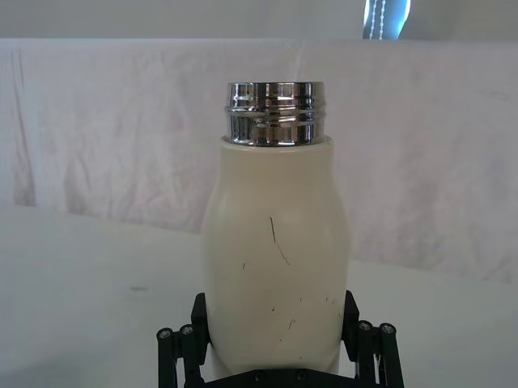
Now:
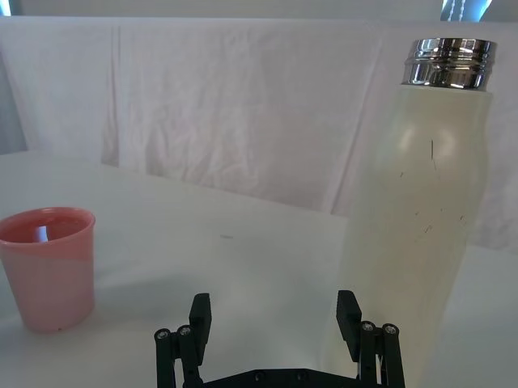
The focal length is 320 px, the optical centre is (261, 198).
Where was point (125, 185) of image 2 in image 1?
[33, 229]
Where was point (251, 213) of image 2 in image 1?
[174, 253]
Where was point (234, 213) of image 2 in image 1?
[155, 255]
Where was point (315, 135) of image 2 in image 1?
hidden
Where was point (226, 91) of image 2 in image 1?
[144, 118]
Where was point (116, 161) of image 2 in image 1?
[32, 198]
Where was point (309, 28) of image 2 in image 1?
[225, 48]
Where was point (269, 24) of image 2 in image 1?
[183, 45]
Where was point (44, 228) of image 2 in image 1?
out of view
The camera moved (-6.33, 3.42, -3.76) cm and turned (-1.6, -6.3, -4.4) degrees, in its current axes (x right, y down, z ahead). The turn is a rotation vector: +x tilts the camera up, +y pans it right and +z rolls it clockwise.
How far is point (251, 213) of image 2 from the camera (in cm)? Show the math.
In image 1: (174, 253)
Lens distortion: small
Without the rotation = (174, 253) rotated by (1.6, 6.3, 4.4) degrees = (208, 237)
Parallax in x = 208 - 251 = -43 px
Pixels from centre = 208 - 261 = -53 px
Depth = (focal length * move right - pixels from centre * move ahead) / parallax = (320 * (-6.33) - (-53) * (-3.76)) / (-43) = (-2025.6 - 199.28) / (-43) = -2224.88 / (-43) = 51.7 cm
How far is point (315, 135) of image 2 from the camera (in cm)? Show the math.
In image 1: hidden, so can't triangulate
Depth ≈ 57.0 cm
